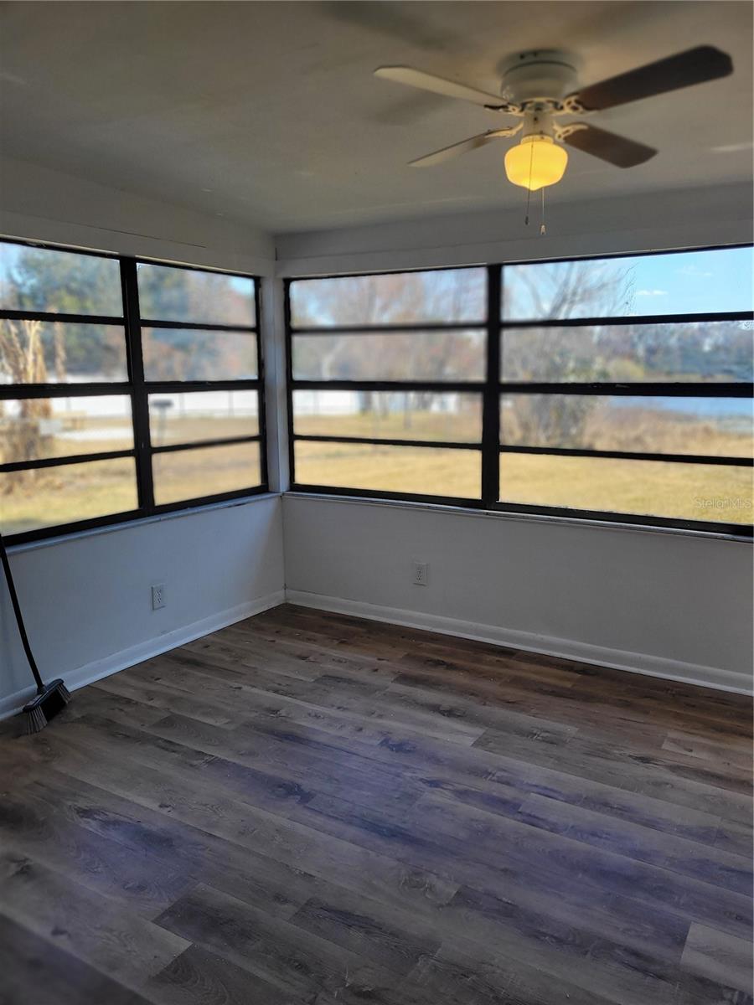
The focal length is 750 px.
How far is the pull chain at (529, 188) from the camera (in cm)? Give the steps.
Edges: (530, 156), (528, 226)
Actual size: about 18.3 cm
Apparent size = sqrt((530 - 528)^2 + (226 - 156)^2) = 70 px
Distance from the camera = focal length * actual size / apparent size = 750 * 18.3 / 70 = 196.1 cm
